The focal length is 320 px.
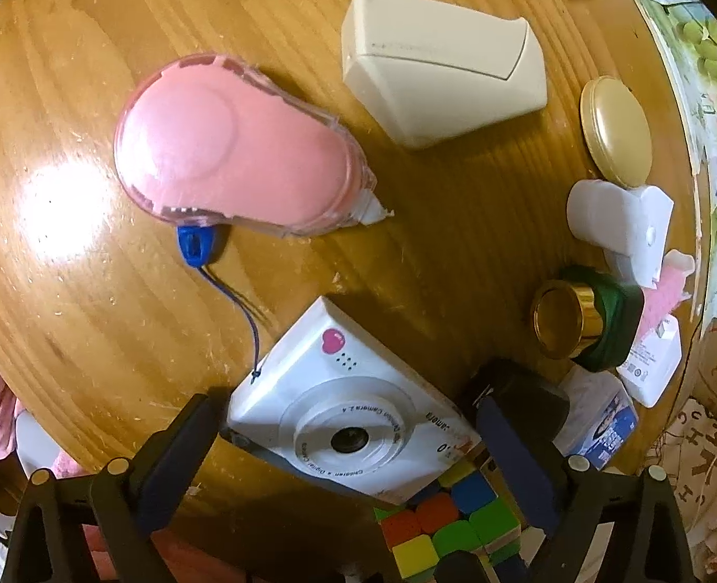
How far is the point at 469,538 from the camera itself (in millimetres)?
100

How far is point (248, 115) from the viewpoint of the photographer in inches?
2.64

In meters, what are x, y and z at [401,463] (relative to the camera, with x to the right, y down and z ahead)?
(0.017, 0.064, 0.108)

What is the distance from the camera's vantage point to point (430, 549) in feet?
0.331

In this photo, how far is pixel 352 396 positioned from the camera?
0.090 meters

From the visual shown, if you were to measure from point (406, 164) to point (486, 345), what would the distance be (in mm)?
79

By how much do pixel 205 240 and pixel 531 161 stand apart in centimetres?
11.9

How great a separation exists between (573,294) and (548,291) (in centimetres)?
1.4

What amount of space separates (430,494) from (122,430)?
0.142 m

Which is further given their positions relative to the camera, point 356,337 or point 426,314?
point 426,314

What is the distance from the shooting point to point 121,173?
0.064 metres

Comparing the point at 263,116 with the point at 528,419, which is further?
the point at 528,419

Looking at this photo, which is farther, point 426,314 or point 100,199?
point 426,314

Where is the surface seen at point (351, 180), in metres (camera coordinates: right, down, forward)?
(-0.002, -0.028, 0.079)

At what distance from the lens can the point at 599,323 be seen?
9.4 centimetres

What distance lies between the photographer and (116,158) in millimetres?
62

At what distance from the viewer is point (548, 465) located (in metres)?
0.064

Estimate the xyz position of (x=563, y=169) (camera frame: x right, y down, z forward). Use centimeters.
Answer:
(8.6, -5.2, 10.9)

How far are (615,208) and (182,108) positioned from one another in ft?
0.514

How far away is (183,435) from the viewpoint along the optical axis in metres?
0.078

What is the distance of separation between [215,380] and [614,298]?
0.150 m
